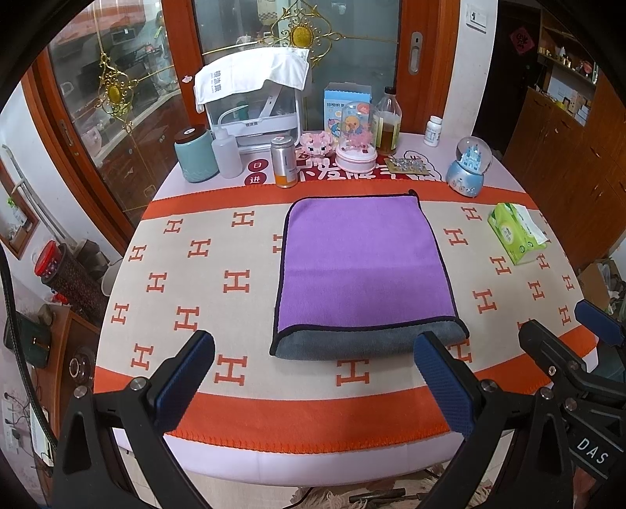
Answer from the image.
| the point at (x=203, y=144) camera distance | 49cm |
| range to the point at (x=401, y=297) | 36cm |
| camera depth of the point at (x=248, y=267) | 41cm |
